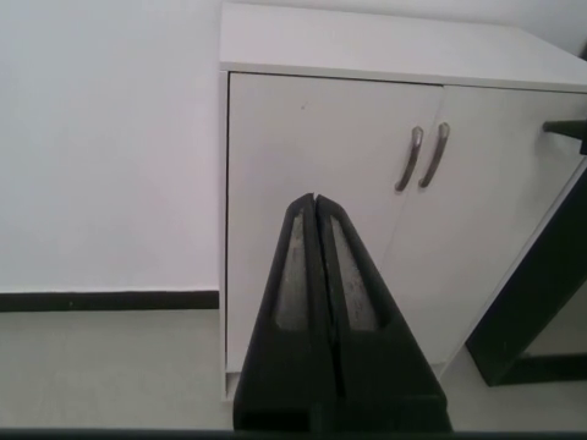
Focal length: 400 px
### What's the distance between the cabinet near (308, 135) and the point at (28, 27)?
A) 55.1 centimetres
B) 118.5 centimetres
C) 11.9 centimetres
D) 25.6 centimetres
A) 55.1 centimetres

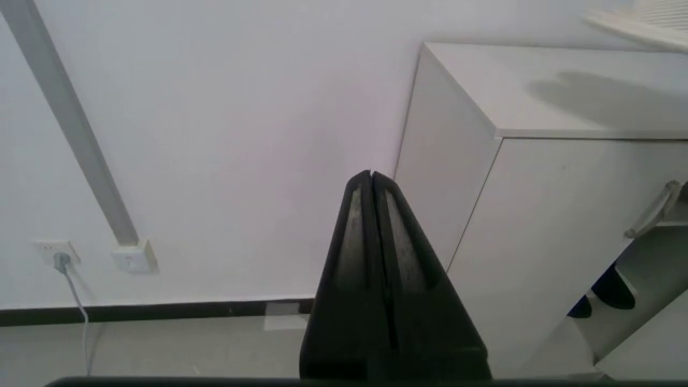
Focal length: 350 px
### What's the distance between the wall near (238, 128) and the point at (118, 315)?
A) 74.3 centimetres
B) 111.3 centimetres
A) 74.3 centimetres

